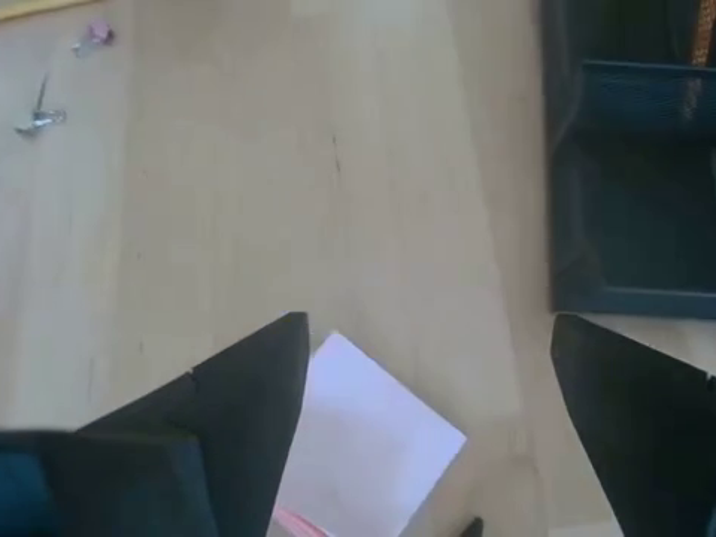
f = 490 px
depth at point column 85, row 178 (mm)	265
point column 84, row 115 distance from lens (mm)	278
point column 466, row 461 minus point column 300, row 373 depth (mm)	95
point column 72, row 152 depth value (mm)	270
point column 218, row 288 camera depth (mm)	240
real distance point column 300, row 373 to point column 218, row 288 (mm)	140
